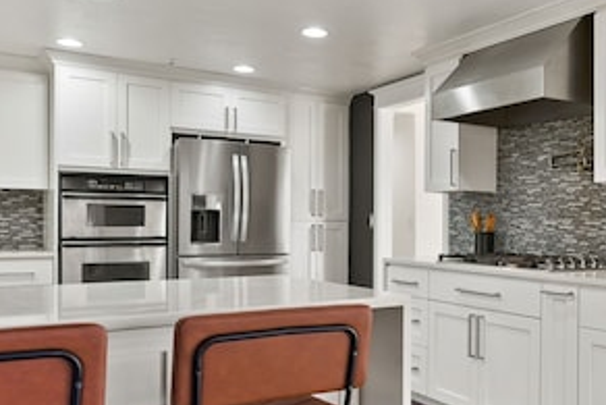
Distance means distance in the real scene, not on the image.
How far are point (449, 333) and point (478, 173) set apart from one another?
112cm

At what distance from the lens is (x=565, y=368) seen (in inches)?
111

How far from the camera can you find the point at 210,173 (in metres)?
5.37

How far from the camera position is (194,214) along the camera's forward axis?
531 cm

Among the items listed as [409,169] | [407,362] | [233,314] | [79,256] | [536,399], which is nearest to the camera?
[233,314]

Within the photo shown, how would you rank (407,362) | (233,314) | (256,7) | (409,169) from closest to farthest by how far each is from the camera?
(233,314) < (407,362) < (256,7) < (409,169)

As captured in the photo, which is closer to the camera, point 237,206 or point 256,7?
point 256,7

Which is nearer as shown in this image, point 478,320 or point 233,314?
point 233,314

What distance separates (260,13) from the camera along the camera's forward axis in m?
3.79

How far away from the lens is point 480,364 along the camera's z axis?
3.35m

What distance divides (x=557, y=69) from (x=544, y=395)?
1580 millimetres

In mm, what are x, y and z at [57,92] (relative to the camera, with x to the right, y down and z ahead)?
(-1637, -741, 4923)

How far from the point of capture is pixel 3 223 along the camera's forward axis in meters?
5.27

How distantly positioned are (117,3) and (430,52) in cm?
187

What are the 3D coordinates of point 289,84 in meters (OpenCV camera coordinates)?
(-0.08, -0.97, 5.63)

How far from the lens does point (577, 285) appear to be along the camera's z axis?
2786 mm

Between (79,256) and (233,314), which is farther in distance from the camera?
(79,256)

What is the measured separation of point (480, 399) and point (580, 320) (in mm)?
828

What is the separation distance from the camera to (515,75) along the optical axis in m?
3.27

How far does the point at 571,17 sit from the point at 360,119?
276 cm

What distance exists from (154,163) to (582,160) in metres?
3.12

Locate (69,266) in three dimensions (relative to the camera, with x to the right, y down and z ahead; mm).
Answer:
(-1595, 461, 4969)

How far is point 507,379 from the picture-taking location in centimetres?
317
